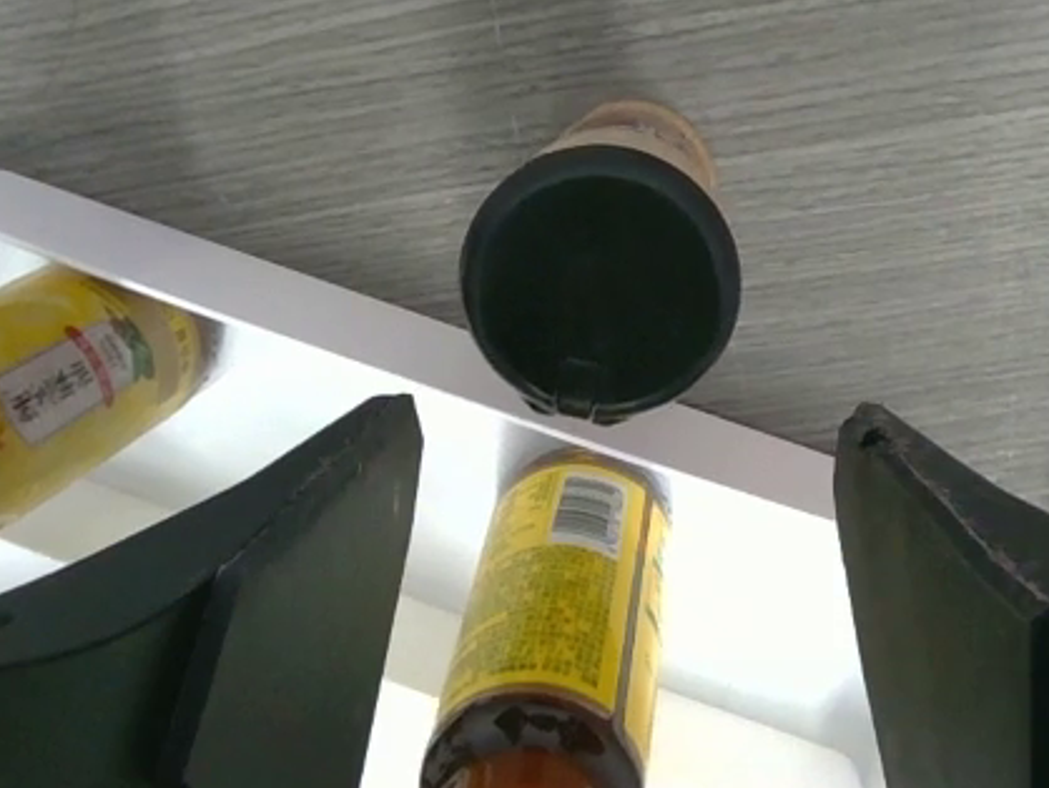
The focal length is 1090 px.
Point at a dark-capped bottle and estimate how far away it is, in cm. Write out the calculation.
Position in the image: (598, 287)
Opposite edges: (528, 161), (694, 382)
Size in the image = sqrt((694 - 528)**2 + (382 - 161)**2) = 276 px
Real size ~ 4.0 cm
Depth = focal length * real size / size in the image = 1090 * 4.0 / 276 = 15.8 cm
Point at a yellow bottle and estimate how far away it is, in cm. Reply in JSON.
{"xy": [555, 656], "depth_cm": 18.6}
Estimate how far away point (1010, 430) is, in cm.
26.9
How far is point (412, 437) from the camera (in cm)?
14.8
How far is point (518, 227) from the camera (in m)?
0.155
